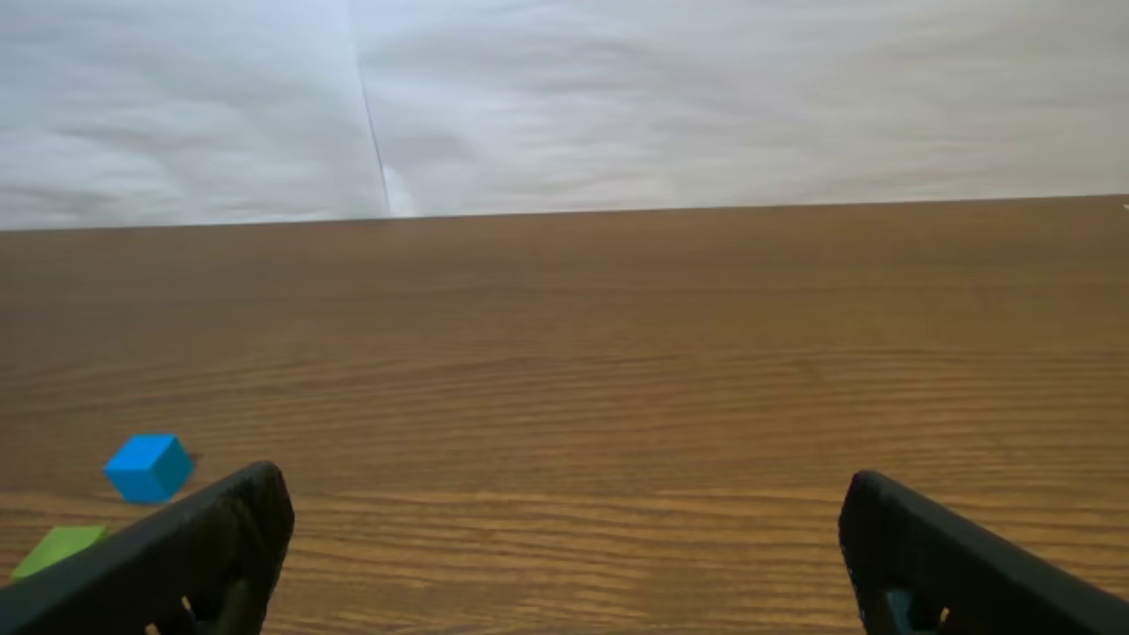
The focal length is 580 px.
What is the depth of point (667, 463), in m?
0.327
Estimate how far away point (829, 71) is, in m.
0.534
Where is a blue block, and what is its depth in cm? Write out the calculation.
Pixel: (147, 470)
Endpoints: (126, 443), (176, 493)
Apparent size = √((176 - 126)² + (493 - 443)²) = 71 px
Actual size ≈ 3.9 cm
Depth = focal length × actual size / apparent size = 580 × 3.9 / 71 = 31.9 cm
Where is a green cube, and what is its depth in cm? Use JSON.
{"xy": [64, 540], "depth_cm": 26.8}
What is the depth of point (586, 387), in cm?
38.5
